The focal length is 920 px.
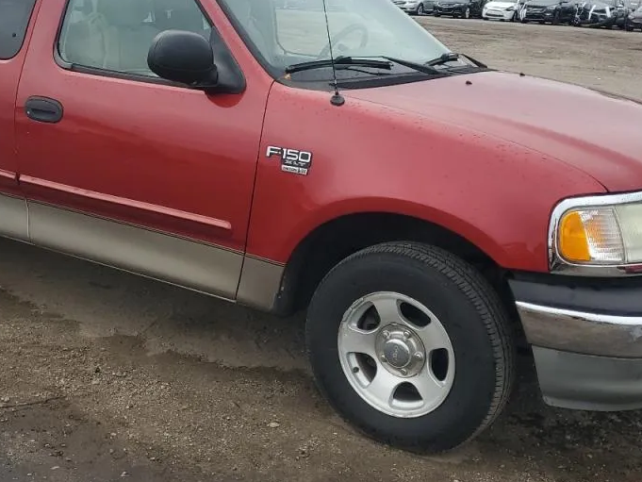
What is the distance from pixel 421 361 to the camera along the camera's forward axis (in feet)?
11.5

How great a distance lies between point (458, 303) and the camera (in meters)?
3.28

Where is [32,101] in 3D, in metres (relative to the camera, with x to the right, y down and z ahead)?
(-1.34, -0.65, 4.15)

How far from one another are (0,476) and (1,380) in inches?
31.6

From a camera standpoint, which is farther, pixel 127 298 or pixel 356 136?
pixel 127 298

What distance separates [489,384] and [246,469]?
0.95m

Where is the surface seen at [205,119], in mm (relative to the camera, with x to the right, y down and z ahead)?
(-475, -498, 3706)

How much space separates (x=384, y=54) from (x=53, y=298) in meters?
2.27

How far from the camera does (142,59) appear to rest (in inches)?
156

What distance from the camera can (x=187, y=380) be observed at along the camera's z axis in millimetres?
4124

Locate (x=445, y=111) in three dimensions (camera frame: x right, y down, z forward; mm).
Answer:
(463, -485, 3456)

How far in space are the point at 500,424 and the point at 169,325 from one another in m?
1.74

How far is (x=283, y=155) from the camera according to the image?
3.53m

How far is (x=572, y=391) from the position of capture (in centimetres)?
326

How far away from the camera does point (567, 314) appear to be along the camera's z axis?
3.14 metres

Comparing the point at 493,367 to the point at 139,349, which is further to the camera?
the point at 139,349

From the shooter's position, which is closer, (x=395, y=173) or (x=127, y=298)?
(x=395, y=173)

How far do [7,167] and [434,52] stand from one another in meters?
2.16

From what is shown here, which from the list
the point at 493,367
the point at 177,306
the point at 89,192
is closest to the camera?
the point at 493,367

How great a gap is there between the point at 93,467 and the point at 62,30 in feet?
6.60

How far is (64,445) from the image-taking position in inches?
139

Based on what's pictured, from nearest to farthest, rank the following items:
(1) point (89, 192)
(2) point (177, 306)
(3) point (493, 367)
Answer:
(3) point (493, 367), (1) point (89, 192), (2) point (177, 306)

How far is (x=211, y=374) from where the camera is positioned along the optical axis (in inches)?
166
